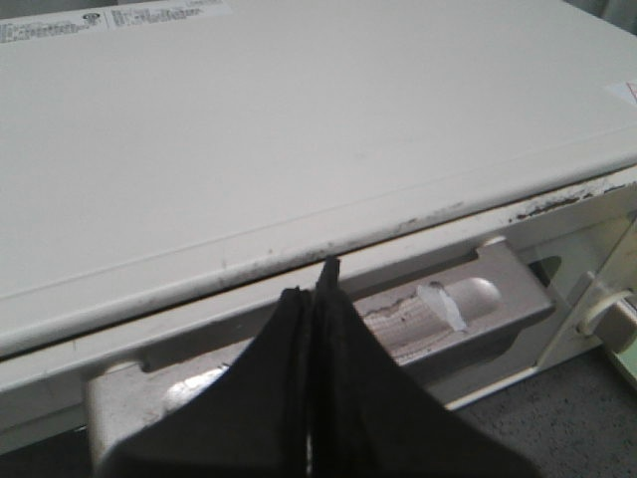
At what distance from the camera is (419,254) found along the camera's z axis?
5.72 inches

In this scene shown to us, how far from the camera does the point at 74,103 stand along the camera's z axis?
192 millimetres

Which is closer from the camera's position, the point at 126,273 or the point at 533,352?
the point at 126,273

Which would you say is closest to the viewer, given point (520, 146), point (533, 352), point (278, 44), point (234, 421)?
point (234, 421)

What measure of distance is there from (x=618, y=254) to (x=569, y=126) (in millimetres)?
81

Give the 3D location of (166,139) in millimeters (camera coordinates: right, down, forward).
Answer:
(-54, -27, 175)

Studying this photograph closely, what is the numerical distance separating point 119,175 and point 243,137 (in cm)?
4.4

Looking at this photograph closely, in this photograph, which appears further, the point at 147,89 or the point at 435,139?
the point at 147,89

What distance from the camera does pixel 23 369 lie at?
0.386 ft

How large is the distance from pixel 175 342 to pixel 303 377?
0.047m

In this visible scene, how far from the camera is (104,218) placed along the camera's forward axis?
0.463 feet

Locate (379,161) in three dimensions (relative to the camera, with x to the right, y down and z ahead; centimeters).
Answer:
(2.1, -1.9, 16.6)

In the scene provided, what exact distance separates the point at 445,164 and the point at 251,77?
0.305 ft

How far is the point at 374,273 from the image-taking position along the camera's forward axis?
5.60 inches

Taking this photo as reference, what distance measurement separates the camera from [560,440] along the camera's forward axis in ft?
0.968

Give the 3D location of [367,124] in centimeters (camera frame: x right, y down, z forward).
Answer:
(1.8, -3.5, 18.4)

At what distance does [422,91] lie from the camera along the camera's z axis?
0.658 ft

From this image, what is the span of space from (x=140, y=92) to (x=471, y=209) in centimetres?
13.6

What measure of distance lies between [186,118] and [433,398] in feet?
0.472

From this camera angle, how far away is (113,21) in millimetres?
244

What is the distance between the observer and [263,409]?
0.067 metres

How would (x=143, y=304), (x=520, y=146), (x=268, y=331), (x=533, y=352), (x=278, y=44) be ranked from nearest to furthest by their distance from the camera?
1. (x=268, y=331)
2. (x=143, y=304)
3. (x=520, y=146)
4. (x=278, y=44)
5. (x=533, y=352)

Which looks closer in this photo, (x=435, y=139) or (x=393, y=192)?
(x=393, y=192)
